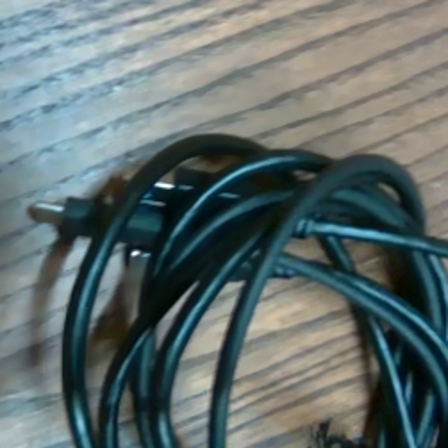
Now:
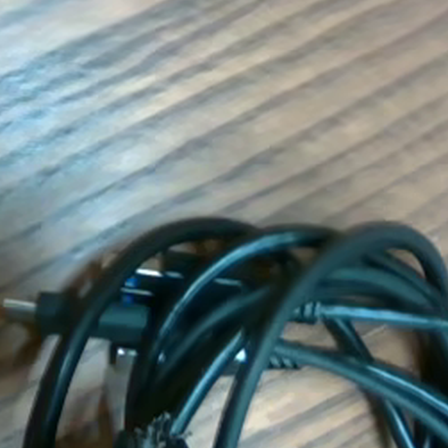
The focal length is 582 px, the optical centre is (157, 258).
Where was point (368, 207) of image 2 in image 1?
[382, 149]
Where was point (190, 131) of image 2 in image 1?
[237, 62]
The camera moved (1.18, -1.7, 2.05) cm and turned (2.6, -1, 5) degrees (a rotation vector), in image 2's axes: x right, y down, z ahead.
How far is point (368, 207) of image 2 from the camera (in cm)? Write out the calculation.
In image 1: (382, 149)
Lens distortion: small
Corrected for the turn = (382, 149) rotated by (-2.6, 1, -5) degrees = (383, 156)
Shift in y = 156 − 207 = -51 px
Pixels from centre = 156 − 258 = -102 px
Depth = (focal length × move down − pixels from centre × move ahead) / shift = (582 × (-1.7) − (-102) × 2.05) / (-51) = (-989.4 − (-209.1)) / (-51) = -780.3 / (-51) = 15.3 cm
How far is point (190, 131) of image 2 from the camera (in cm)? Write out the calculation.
In image 1: (237, 62)
Lens distortion: small
Corrected for the turn = (237, 62) rotated by (-2.6, 1, -5) degrees = (230, 84)
Shift in y = 84 − 131 = -47 px
Pixels from centre = 84 − 258 = -174 px
Depth = (focal length × move down − pixels from centre × move ahead) / shift = (582 × (-1.7) − (-174) × 2.05) / (-47) = (-989.4 − (-356.7)) / (-47) = -632.7 / (-47) = 13.5 cm
